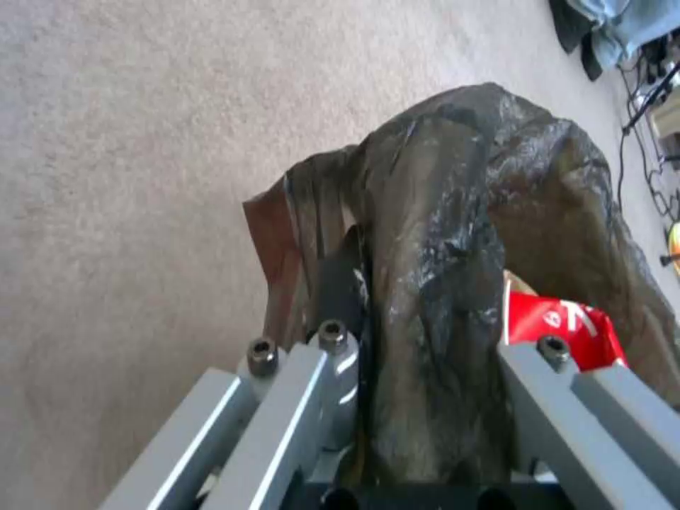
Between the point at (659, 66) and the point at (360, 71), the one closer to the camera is the point at (360, 71).
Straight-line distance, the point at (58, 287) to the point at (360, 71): 16.7 in.
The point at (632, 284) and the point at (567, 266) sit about 1.4 in from each other.
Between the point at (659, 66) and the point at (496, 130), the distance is 82.2 in.
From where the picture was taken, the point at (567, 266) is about 8.2 in away.
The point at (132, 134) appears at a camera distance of 12.5 in.
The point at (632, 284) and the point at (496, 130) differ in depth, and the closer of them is the point at (496, 130).
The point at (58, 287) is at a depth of 10.4 in.
